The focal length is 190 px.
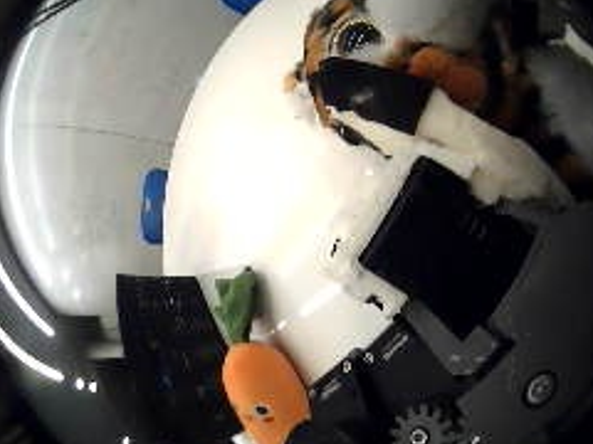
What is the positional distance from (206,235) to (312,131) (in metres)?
0.219

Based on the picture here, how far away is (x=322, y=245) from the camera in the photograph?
4.61 inches

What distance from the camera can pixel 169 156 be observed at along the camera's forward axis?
1515 millimetres

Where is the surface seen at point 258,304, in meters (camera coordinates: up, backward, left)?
(-0.078, -0.168, 0.037)

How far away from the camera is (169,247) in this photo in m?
0.511

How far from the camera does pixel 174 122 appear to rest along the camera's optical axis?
1311 mm

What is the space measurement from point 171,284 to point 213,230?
0.422 feet

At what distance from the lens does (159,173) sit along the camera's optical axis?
0.895m

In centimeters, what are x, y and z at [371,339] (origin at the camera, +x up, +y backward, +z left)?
(-6.8, -9.2, -4.2)

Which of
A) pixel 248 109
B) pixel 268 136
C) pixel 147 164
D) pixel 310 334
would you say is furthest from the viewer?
pixel 147 164

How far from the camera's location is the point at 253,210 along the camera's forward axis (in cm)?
17.2

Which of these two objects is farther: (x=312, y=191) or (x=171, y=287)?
(x=171, y=287)

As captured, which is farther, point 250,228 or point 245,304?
point 250,228

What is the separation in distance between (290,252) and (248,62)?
264 mm

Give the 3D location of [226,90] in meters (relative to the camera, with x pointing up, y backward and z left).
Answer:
(0.211, -0.249, 0.117)

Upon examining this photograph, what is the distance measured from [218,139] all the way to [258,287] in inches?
8.32

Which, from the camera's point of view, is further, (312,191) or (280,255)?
(280,255)

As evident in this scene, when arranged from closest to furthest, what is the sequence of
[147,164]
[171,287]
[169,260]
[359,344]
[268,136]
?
[359,344] < [268,136] < [171,287] < [169,260] < [147,164]

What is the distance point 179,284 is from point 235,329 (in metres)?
0.197

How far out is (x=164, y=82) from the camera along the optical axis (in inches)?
40.35

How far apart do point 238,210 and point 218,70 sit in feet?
1.127

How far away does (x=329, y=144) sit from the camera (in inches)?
4.42

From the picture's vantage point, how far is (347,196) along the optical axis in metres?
0.104
